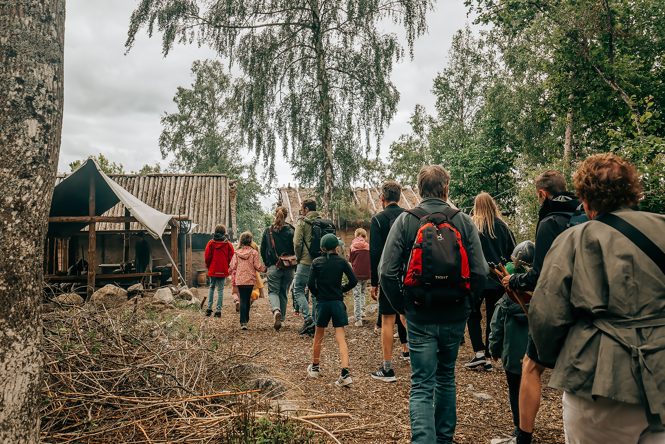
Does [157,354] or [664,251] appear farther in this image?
[157,354]

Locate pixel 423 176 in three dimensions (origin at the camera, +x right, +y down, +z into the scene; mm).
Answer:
(654, -330, 2662)

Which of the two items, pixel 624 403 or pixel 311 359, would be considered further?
pixel 311 359

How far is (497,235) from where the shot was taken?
425 centimetres

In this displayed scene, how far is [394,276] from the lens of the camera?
8.10 feet

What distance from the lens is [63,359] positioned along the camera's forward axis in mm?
2838

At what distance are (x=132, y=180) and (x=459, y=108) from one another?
19.7 metres

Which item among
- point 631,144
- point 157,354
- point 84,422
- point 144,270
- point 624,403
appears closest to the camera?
point 624,403

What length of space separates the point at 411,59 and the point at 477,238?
11023mm

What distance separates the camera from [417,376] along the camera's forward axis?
2.29 metres

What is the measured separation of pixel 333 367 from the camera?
464cm

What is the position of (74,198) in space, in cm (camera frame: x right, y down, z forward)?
(-738, -66, 1062)

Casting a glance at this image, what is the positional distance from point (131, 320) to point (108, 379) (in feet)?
5.22

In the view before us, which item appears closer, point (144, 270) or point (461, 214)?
point (461, 214)

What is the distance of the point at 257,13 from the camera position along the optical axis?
38.7ft

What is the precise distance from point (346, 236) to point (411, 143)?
9491 mm

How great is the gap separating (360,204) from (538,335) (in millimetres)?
19460

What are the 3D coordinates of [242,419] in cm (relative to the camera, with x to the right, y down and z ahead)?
(-57, 126, 237)

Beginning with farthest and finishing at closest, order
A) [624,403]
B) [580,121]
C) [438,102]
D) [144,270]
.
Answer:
[438,102] → [144,270] → [580,121] → [624,403]

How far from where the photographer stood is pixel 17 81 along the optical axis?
179 centimetres

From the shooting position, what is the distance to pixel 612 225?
4.71ft

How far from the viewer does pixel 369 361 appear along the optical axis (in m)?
4.86

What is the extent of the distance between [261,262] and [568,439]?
5.88 m
